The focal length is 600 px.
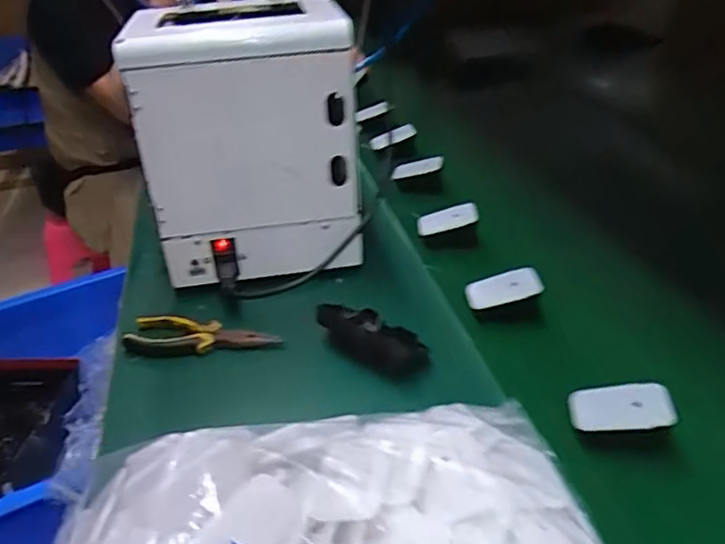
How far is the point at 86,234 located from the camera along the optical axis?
136.5 centimetres

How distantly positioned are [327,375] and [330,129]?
0.24 meters

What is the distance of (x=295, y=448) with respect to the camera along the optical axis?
0.39 metres

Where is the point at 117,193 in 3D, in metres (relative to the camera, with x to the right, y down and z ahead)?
(-0.504, -0.162, 1.210)

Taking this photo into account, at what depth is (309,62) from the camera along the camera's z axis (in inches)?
22.08

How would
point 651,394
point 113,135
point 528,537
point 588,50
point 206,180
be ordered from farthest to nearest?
point 588,50, point 113,135, point 206,180, point 651,394, point 528,537

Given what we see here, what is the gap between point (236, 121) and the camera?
58.9cm

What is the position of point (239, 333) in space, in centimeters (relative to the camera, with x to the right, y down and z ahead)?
(-12.4, 6.1, 59.7)

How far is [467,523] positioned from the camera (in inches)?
13.67

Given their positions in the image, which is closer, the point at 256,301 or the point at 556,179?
the point at 256,301

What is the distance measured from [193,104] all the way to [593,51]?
4.233 feet

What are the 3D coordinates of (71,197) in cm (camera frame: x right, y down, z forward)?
(-64.9, -16.5, 130.5)

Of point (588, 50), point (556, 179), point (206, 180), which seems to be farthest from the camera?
point (556, 179)

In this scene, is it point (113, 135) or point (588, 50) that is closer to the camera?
point (113, 135)

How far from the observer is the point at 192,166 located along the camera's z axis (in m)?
0.61

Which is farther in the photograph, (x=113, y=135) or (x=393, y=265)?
(x=113, y=135)

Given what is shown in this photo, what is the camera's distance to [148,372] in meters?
0.58

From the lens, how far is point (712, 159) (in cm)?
170.8

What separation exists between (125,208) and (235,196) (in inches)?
28.03

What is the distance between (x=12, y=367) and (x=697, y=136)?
1.73 m

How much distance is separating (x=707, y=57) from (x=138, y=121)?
61.56 inches

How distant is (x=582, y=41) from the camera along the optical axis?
1.52 metres

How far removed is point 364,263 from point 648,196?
1.45 metres
